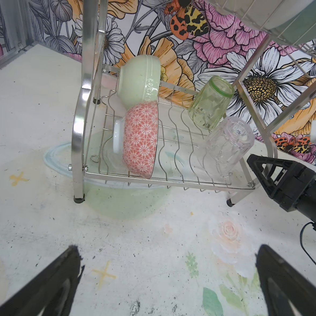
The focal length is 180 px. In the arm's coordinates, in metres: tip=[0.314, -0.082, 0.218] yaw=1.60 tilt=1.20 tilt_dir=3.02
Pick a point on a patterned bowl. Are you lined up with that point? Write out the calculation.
Patterned bowl: pixel (142, 139)
Going straight down, the gripper lands at: (108, 296)
Gap right in the image ≈ -0.008 m, after correcting for the viewing angle (in raw pixels, the point is right of the landing spot)
Gap up in the image ≈ 0.142 m
Image right, in the arm's axes = (cos(yaw), sin(yaw)) = (cos(1.60), sin(1.60)) = (-0.029, 1.000)
Image up, in the arm's axes = (-sin(yaw), cos(yaw)) = (-1.000, -0.029)
Move = gap right * image right + gap up * image up = -0.008 * (-0.029, 1.000) + 0.142 * (-1.000, -0.029) = (-0.142, -0.012) m
Target = tip + move = (0.314, -0.082) + (-0.142, -0.012) = (0.172, -0.094) m
Length of the move = sqrt((-0.142)^2 + (-0.012)^2) = 0.143 m
Lined up (within 0.02 m)? 0.143 >= 0.02, so no
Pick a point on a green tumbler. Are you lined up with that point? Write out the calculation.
Green tumbler: pixel (211, 102)
Going straight down, the gripper lands at: (108, 296)
Gap right in the image ≈ 0.134 m
Gap up in the image ≈ 0.313 m
Image right, in the arm's axes = (cos(yaw), sin(yaw)) = (cos(1.60), sin(1.60)) = (-0.029, 1.000)
Image up, in the arm's axes = (-sin(yaw), cos(yaw)) = (-1.000, -0.029)
Move = gap right * image right + gap up * image up = 0.134 * (-0.029, 1.000) + 0.313 * (-1.000, -0.029) = (-0.317, 0.125) m
Target = tip + move = (0.314, -0.082) + (-0.317, 0.125) = (-0.003, 0.043) m
Length of the move = sqrt((-0.317)^2 + 0.125^2) = 0.341 m
Lined up (within 0.02 m)? 0.341 >= 0.02, so no
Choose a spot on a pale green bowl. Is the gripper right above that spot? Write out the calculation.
Pale green bowl: pixel (139, 80)
Going straight down, the gripper lands at: (108, 296)
Gap right in the image ≈ -0.027 m, after correcting for the viewing angle (in raw pixels, the point is right of the landing spot)
Gap up in the image ≈ 0.225 m
Image right, in the arm's axes = (cos(yaw), sin(yaw)) = (cos(1.60), sin(1.60)) = (-0.029, 1.000)
Image up, in the arm's axes = (-sin(yaw), cos(yaw)) = (-1.000, -0.029)
Move = gap right * image right + gap up * image up = -0.027 * (-0.029, 1.000) + 0.225 * (-1.000, -0.029) = (-0.224, -0.034) m
Target = tip + move = (0.314, -0.082) + (-0.224, -0.034) = (0.090, -0.116) m
Length of the move = sqrt((-0.224)^2 + (-0.034)^2) = 0.227 m
Lined up (within 0.02 m)? 0.227 >= 0.02, so no
